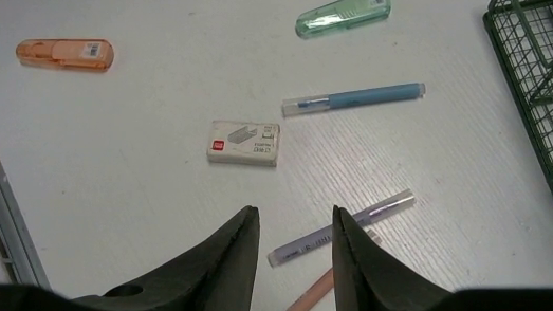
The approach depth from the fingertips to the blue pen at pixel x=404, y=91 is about 188 millimetres.
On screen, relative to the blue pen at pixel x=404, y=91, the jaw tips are lower.
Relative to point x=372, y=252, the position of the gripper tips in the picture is higher.
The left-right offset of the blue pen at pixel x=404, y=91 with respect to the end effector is 81 millimetres right.
